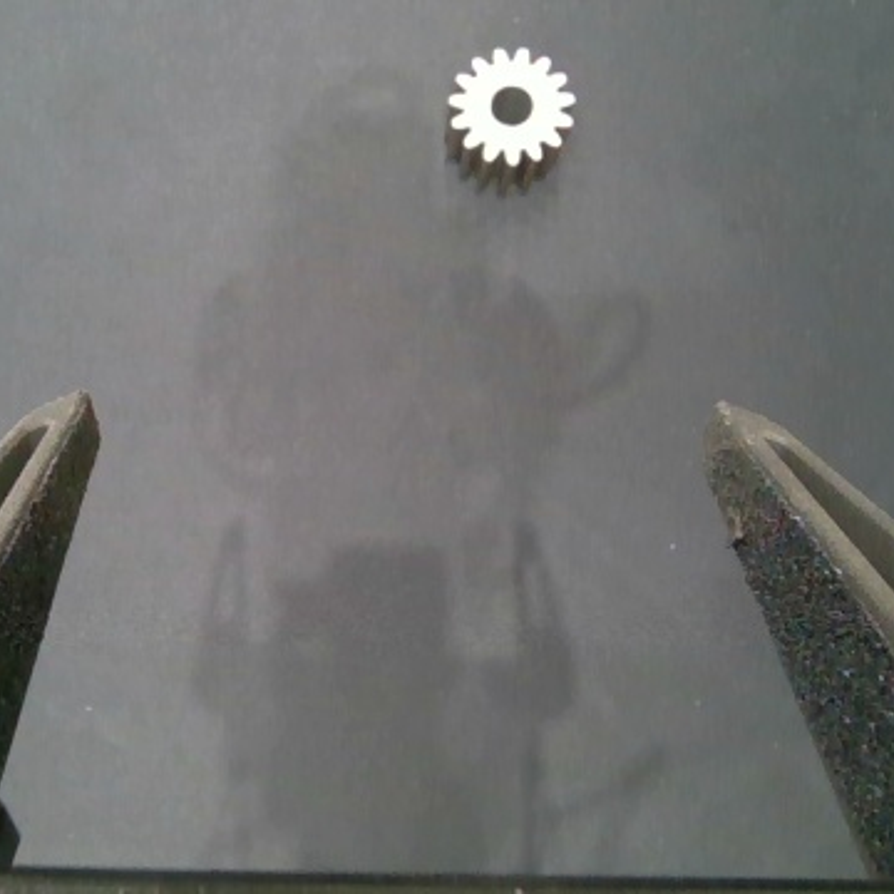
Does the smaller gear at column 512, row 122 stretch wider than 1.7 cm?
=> Yes.
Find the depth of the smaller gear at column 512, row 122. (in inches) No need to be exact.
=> 11 in.
